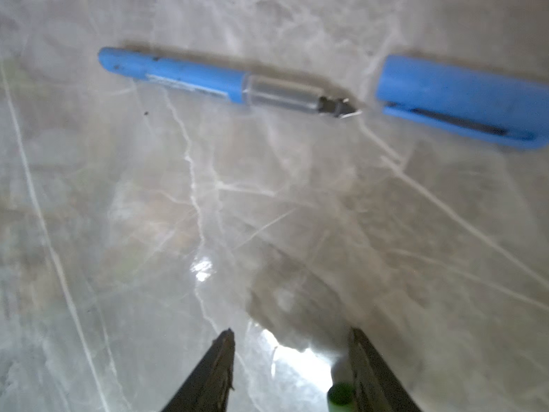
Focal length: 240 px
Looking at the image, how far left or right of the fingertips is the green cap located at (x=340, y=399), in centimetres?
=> right: 2.1 cm
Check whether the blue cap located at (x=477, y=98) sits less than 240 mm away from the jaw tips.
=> yep
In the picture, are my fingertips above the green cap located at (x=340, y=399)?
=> yep
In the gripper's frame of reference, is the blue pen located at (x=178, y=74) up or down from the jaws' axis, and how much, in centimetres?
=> up: 9.1 cm
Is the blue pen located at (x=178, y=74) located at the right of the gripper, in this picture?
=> nope
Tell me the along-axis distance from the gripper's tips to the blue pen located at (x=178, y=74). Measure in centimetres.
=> 5.0 cm
